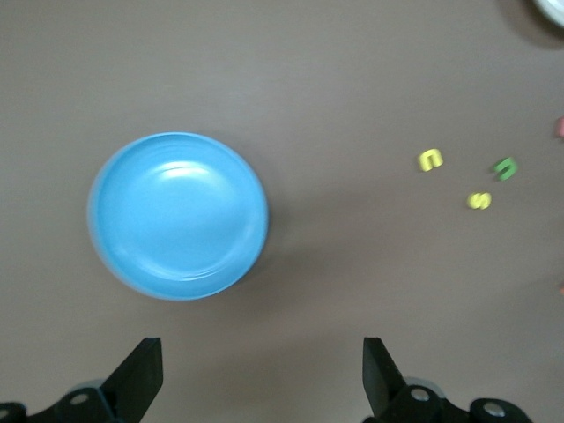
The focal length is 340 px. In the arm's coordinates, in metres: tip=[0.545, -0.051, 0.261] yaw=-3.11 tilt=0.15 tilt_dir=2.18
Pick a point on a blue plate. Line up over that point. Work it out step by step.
Blue plate: pixel (179, 209)
Where the gripper would land: (258, 223)
Gap right in the picture ≈ -0.093 m
Gap up in the picture ≈ 0.019 m
Picture right, in the arm's axes = (cos(yaw), sin(yaw)) = (cos(-3.11), sin(-3.11)) = (-1.000, -0.032)
Picture up, in the arm's axes = (-sin(yaw), cos(yaw)) = (0.032, -1.000)
Move = gap right · picture right + gap up · picture up = -0.093 · (-1.000, -0.032) + 0.019 · (0.032, -1.000) = (0.094, -0.016) m
New position = tip + move = (0.545, -0.051) + (0.094, -0.016) = (0.639, -0.067) m
Distance to move = √(0.094² + (-0.016)²) = 0.095 m
Lined up before moving (within 0.02 m)? 0.095 ≥ 0.02, so no
